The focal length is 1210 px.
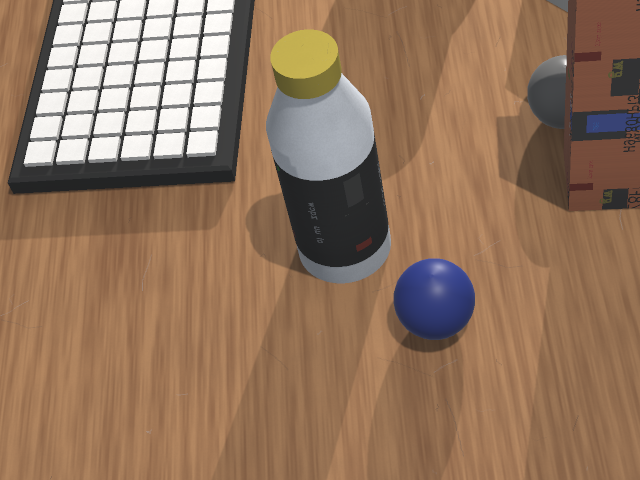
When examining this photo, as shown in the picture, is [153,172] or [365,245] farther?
[153,172]

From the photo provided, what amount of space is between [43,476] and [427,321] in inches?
7.89

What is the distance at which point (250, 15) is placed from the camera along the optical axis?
748 mm

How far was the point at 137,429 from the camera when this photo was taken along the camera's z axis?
596 mm

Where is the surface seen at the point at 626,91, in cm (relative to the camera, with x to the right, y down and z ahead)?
(14.2, -6.9, 56.2)

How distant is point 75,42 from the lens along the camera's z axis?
74.4 cm

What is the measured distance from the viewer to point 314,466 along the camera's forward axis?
22.47 inches

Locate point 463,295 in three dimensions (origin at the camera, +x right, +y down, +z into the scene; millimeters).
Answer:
(68, 26, 578)

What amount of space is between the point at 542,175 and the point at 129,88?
0.247 meters

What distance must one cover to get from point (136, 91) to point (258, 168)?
90mm

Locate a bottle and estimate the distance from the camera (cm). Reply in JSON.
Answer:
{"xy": [326, 160], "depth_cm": 55.1}

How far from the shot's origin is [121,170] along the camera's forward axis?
680mm

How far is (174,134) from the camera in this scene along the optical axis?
686 millimetres

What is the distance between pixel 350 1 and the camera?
29.74 inches

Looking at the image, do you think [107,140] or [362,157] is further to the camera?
[107,140]

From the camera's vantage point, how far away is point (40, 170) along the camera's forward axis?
0.689m

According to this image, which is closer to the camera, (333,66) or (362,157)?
(333,66)

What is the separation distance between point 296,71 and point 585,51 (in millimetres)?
130
